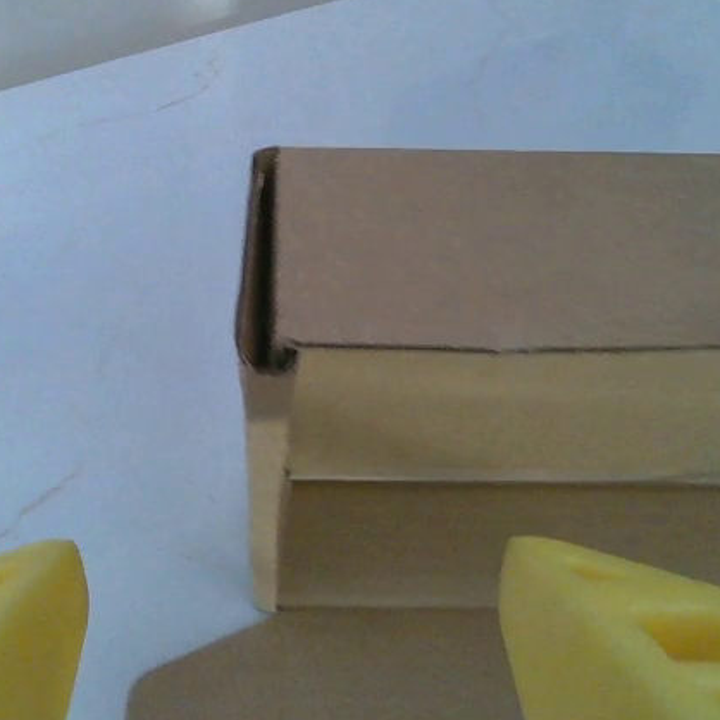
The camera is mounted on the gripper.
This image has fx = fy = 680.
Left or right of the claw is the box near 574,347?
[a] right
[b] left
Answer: [a] right
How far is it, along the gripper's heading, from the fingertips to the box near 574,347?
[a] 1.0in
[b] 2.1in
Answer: [a] 1.0in
